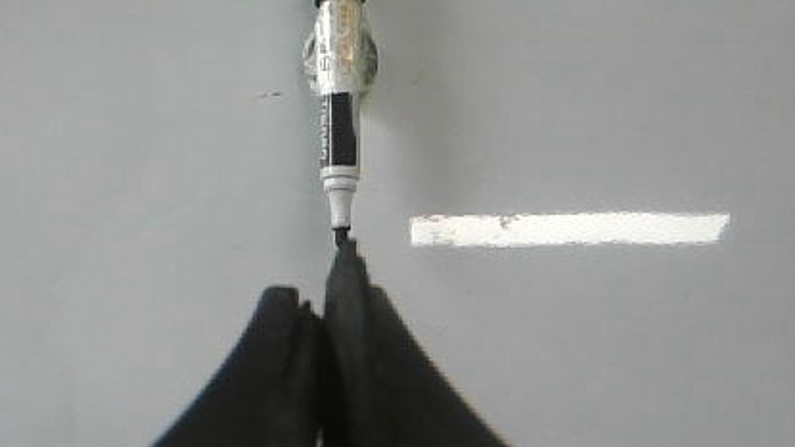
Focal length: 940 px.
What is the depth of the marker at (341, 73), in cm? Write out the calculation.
True span ≈ 2.7 cm
Endpoints: (307, 73), (374, 73)
Span in pixels = 374 - 307 = 67 px
Depth = focal length × true span / span in pixels = 940 × 2.7 / 67 = 37.9 cm
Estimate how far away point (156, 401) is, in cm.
36.0
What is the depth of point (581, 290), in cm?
36.4
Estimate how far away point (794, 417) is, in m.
0.35
